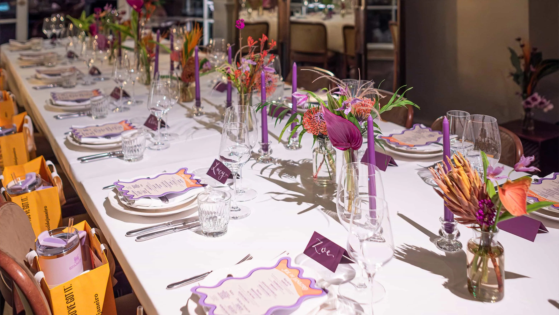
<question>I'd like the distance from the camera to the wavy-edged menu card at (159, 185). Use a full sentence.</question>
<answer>The range from the camera to the wavy-edged menu card at (159, 185) is 158 centimetres.</answer>
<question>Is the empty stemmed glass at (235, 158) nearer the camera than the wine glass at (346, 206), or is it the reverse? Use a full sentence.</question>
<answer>When the empty stemmed glass at (235, 158) and the wine glass at (346, 206) are compared by distance to the camera, the closer is the wine glass.</answer>
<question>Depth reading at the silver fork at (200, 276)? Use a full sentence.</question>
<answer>Relative to the camera, the silver fork at (200, 276) sits at a depth of 129 centimetres.</answer>
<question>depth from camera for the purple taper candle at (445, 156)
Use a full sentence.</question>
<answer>The camera's distance to the purple taper candle at (445, 156) comes out to 133 centimetres.</answer>
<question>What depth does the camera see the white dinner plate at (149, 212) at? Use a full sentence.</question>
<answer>The photo places the white dinner plate at (149, 212) at a depth of 149 centimetres.</answer>
